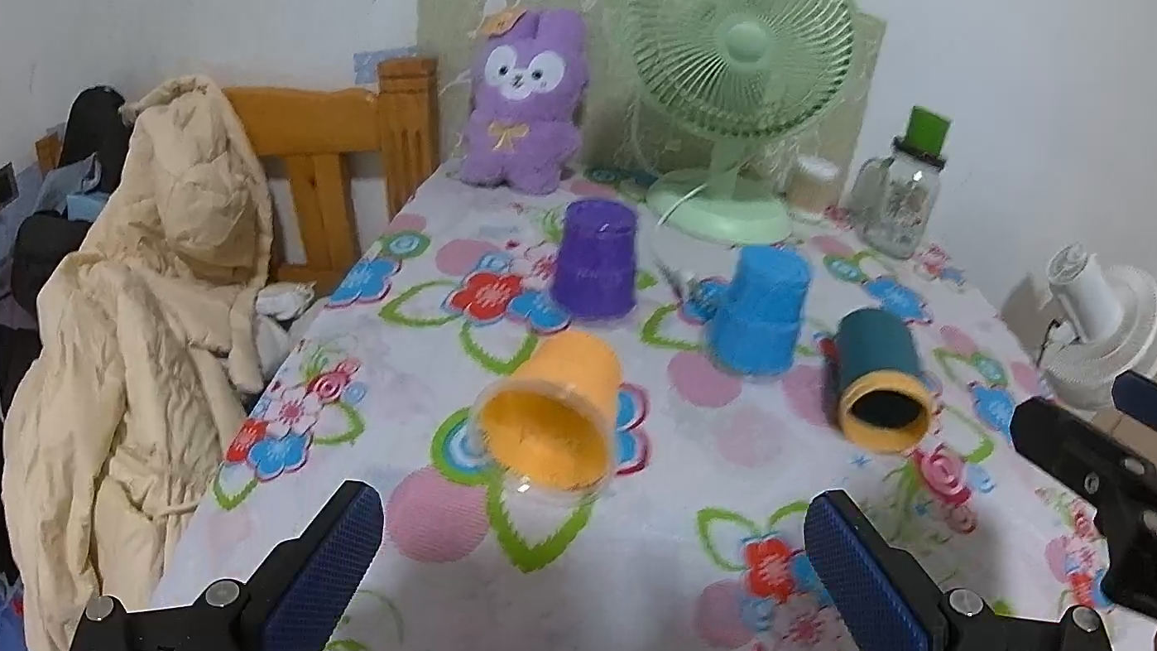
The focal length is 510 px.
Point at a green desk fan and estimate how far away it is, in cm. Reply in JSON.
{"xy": [738, 77], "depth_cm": 37.9}
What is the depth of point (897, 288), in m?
0.49
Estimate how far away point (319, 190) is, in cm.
63.7
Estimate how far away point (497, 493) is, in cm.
26.5
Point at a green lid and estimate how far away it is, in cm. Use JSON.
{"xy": [927, 130], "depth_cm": 45.5}
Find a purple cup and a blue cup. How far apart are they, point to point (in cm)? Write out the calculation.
Purple cup: pixel (595, 259), depth ≈ 35.6 cm
Blue cup: pixel (760, 311), depth ≈ 32.5 cm
Difference in the image plane ≈ 11.6 cm
Depth difference = 35.6 - 32.5 = 3.1 cm
Distance = sqrt(difference in the image plane^2 + depth difference^2) = sqrt(11.6^2 + 3.1^2) = 12.0 cm
